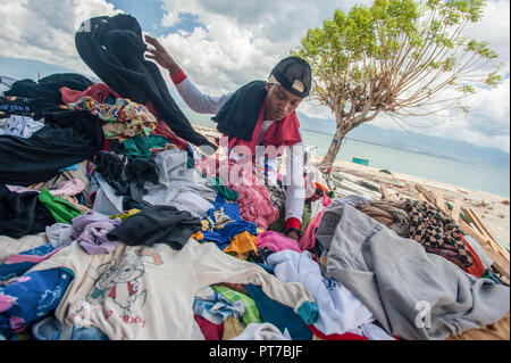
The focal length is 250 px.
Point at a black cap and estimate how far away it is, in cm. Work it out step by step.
Position in the image: (293, 75)
Endpoints: (281, 60), (308, 95)
Size in pixels = √((308 − 281)² + (95 − 60)²) = 44 px
Real size ≈ 20.0 cm
Depth = focal length × real size ÷ size in pixels = 250 × 20.0 ÷ 44 = 113.6 cm
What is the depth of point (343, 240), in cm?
91.6
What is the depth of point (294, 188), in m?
1.322
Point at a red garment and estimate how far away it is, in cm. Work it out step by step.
Position in the image: (271, 134)
Endpoints: (229, 145), (299, 126)
Size in pixels = √((299 − 229)² + (145 − 126)²) = 73 px
Real size ≈ 39.2 cm
Depth = focal length × real size ÷ size in pixels = 250 × 39.2 ÷ 73 = 134.2 cm
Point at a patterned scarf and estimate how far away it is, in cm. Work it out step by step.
Position in the image: (437, 232)
Endpoints: (407, 200), (470, 265)
Size in pixels = √((470 − 407)² + (265 − 200)²) = 91 px
Real size ≈ 35.9 cm
Depth = focal length × real size ÷ size in pixels = 250 × 35.9 ÷ 91 = 98.6 cm
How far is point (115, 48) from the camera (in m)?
1.390
